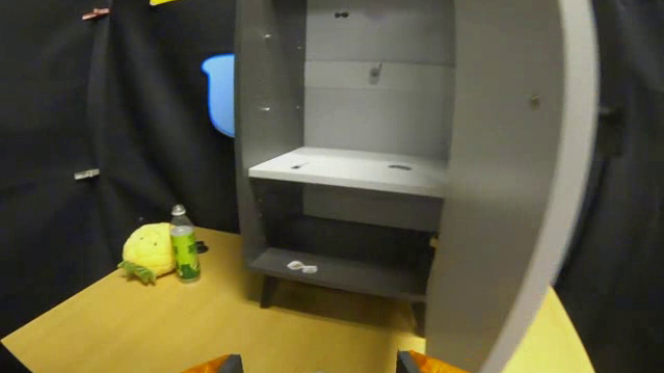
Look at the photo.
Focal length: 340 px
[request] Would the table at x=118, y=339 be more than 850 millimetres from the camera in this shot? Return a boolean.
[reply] False
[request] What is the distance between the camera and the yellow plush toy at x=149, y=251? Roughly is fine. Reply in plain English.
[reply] Looks like 711 millimetres.
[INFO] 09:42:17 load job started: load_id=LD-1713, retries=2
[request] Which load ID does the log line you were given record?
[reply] The load ID is LD-1713.
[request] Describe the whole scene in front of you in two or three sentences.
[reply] A grey cabinet with its door open on the right stands on a light wooden surface, with small items on its shelves. To its left, a yellow plush toy sits next to a clear bottle with a green label. Dark cloth hangs behind everything, with a blue shape partly hidden by the cabinet.
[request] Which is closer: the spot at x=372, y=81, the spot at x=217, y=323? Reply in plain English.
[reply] The spot at x=217, y=323, it seems.
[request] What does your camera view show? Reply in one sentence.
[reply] An open grey cabinet stands on a light wooden surface, with a yellow plush toy and a bottle to its left and dark cloth behind.
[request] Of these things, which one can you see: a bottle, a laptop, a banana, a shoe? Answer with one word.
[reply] Bottle
